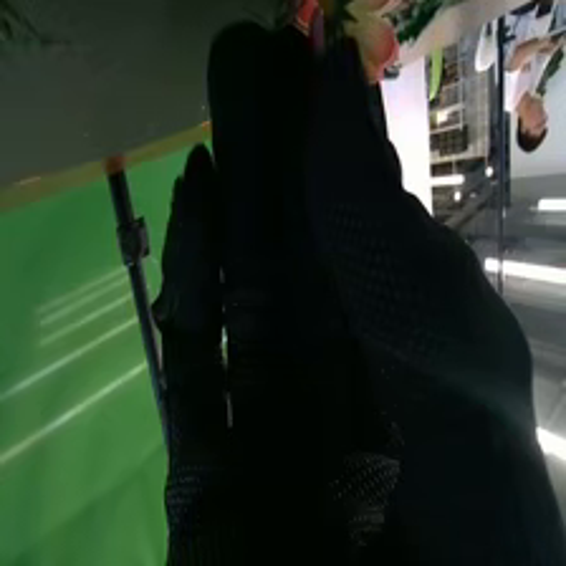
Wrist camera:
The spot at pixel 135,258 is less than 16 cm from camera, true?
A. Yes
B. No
B

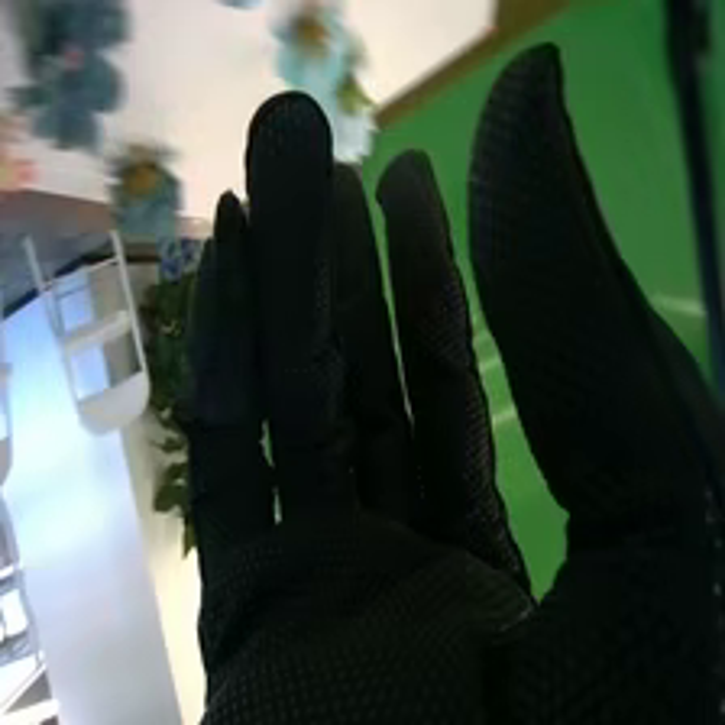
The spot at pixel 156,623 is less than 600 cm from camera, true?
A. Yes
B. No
A

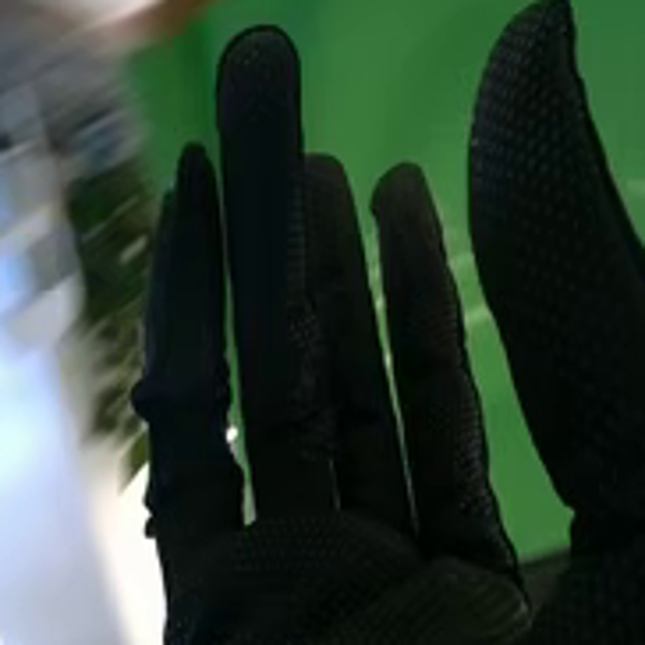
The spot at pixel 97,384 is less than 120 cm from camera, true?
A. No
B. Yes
A

